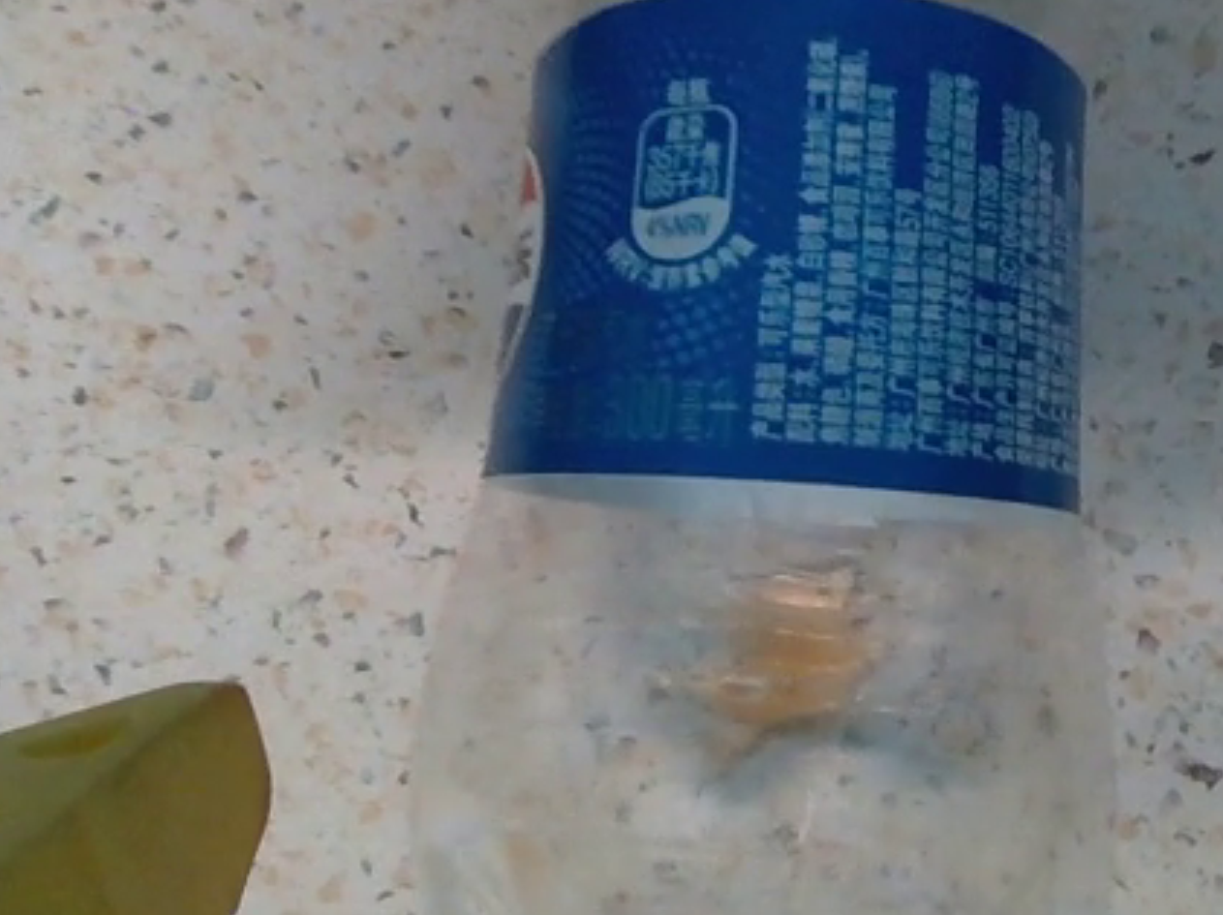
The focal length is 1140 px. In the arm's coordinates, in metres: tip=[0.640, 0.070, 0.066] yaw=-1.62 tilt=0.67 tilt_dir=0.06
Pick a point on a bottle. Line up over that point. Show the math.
Bottle: pixel (759, 742)
Spot straight below the gripper: (795, 720)
Gap right in the image ≈ -0.003 m
Gap up in the image ≈ -0.002 m
Image right, in the arm's axes = (cos(yaw), sin(yaw)) = (cos(-1.62), sin(-1.62)) = (-0.049, -0.999)
Image up, in the arm's axes = (-sin(yaw), cos(yaw)) = (0.999, -0.049)
Move = gap right · image right + gap up · image up = -0.003 · (-0.049, -0.999) + (-0.002) · (0.999, -0.049) = (-0.002, 0.003) m
New position = tip + move = (0.640, 0.070) + (-0.002, 0.003) = (0.638, 0.073) m
Distance to move = √((-0.002)² + 0.003²) = 0.004 m
Lined up already (within 0.02 m)? 0.004 < 0.02, so yes
